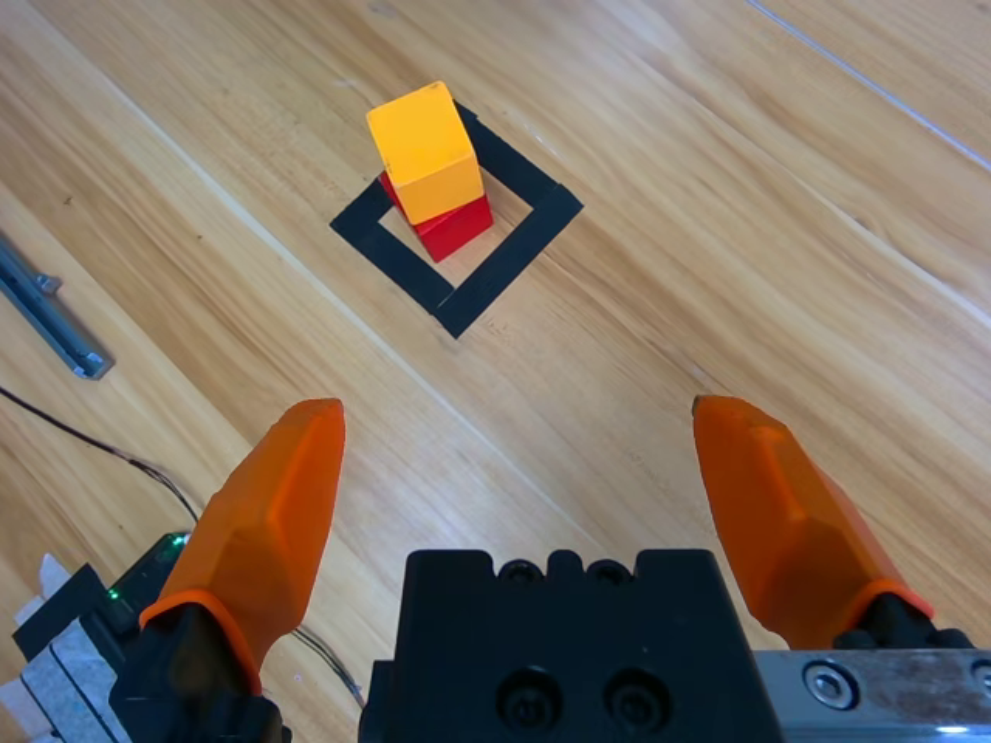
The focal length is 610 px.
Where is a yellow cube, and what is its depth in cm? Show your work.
Pixel: (418, 130)
Edge pixels: (402, 96), (451, 210)
Apparent size = sqrt((451 - 402)^2 + (210 - 96)^2) = 124 px
Real size ≈ 5.4 cm
Depth = focal length * real size / apparent size = 610 * 5.4 / 124 = 26.6 cm
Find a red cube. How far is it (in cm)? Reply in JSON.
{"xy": [445, 232], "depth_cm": 31.4}
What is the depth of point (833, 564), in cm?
9.6
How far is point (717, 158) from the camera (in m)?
0.33
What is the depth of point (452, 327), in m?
0.33
